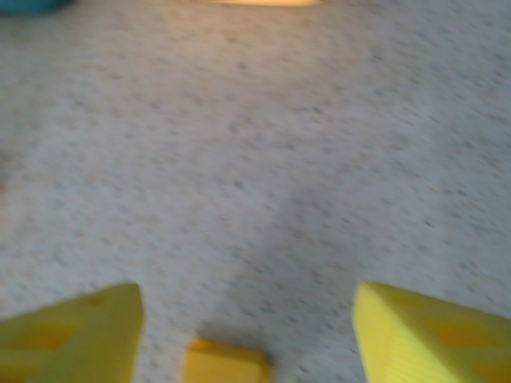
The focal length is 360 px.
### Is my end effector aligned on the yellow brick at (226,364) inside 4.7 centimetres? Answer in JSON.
{"estimate": false}

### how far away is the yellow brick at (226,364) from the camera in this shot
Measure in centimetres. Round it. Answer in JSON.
{"estimate_cm": 17}

